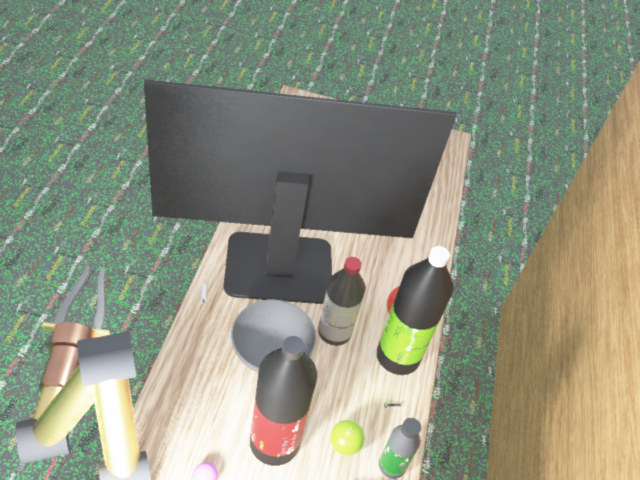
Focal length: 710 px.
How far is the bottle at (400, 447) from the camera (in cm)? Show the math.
Actual size ~ 4.5 cm
Edge pixels: (388, 441), (414, 454)
Apparent size = sqrt((414 - 388)**2 + (454 - 441)**2) = 29 px
Depth = focal length * actual size / apparent size = 710 * 4.5 / 29 = 110.2 cm
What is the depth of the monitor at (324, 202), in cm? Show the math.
Actual size ~ 50.3 cm
Edge pixels: (150, 184), (421, 212)
Apparent size = sqrt((421 - 150)**2 + (212 - 184)**2) = 272 px
Depth = focal length * actual size / apparent size = 710 * 50.3 / 272 = 131.3 cm
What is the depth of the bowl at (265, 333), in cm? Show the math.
Actual size ~ 15.5 cm
Edge pixels: (232, 344), (311, 320)
Apparent size = sqrt((311 - 232)**2 + (344 - 320)**2) = 83 px
Depth = focal length * actual size / apparent size = 710 * 15.5 / 83 = 132.6 cm
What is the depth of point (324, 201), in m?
1.32
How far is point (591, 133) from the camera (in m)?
3.03
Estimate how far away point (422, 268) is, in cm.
116.9
